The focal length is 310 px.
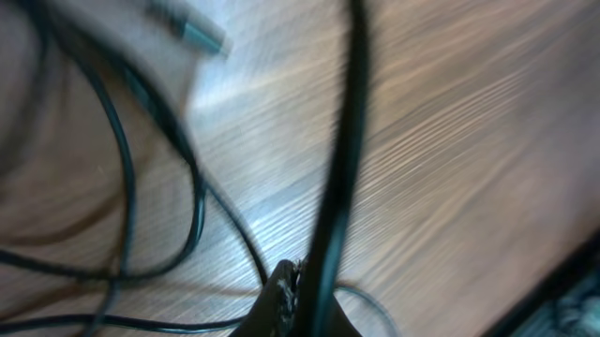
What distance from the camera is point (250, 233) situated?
0.628ft

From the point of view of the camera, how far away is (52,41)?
5.06 inches

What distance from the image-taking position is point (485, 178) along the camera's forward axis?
27.2 cm

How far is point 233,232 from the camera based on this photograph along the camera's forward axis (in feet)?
0.61

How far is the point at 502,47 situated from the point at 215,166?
0.24m

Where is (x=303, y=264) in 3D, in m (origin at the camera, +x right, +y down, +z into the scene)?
(0.001, 0.067, 0.214)

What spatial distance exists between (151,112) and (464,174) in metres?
0.24

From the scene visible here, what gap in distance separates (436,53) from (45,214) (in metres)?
0.25

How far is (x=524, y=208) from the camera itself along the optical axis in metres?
0.31

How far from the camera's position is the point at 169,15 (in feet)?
0.47

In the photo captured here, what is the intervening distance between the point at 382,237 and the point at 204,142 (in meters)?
0.15

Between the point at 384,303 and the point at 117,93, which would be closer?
the point at 117,93

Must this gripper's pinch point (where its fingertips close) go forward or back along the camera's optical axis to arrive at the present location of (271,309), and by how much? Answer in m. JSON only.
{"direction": "back", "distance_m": 0.032}

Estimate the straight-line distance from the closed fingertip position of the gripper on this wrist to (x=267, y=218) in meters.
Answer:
0.10

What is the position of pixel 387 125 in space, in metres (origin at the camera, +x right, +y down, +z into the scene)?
(0.060, -0.030, 0.212)

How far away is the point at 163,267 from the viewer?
0.571 ft

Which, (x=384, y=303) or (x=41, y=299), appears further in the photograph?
(x=384, y=303)

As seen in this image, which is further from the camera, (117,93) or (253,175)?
(253,175)

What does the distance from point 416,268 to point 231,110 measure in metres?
0.21

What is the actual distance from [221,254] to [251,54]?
0.388 ft

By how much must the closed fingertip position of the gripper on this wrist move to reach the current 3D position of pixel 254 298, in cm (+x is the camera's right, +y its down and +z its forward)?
(-3.1, 5.4, 11.0)

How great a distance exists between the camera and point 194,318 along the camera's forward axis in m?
0.19

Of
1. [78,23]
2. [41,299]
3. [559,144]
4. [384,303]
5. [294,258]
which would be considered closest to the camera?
[78,23]

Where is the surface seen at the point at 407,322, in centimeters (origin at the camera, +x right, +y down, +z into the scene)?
(9.9, 14.4, 28.3)

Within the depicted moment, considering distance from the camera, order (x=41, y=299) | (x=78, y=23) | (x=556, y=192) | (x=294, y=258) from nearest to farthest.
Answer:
(x=78, y=23), (x=41, y=299), (x=294, y=258), (x=556, y=192)

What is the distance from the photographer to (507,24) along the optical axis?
23.2 centimetres

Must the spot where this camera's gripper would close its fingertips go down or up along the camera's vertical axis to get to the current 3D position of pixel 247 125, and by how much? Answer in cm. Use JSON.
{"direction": "up", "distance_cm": 5.8}
